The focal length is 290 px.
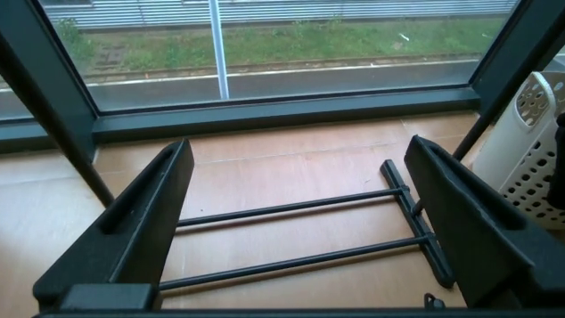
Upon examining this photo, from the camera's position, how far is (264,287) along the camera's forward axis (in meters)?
0.67

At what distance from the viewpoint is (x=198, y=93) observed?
3.421 feet

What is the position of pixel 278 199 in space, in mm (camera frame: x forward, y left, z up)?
(852, 12, -120)

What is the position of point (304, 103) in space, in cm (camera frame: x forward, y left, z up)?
(108.6, -8.0, 20.6)

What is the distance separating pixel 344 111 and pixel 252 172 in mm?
414

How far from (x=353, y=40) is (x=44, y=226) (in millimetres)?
1084

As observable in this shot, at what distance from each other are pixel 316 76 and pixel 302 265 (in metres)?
0.70

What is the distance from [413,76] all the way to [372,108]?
0.26 metres

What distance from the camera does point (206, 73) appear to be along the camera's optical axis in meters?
1.00

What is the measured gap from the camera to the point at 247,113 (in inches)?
40.48

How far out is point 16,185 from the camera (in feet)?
2.73

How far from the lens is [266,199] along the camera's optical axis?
84.9 cm

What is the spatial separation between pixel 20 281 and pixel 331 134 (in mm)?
950

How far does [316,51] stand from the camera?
1.03 metres

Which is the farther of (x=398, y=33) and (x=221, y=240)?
(x=398, y=33)

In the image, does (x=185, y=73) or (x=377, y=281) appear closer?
(x=377, y=281)

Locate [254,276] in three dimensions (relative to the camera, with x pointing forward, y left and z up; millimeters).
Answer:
(676, 66, -275)

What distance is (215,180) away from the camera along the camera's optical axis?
87.8 cm

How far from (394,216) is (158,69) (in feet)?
2.87

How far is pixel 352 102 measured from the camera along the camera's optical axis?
109.0cm
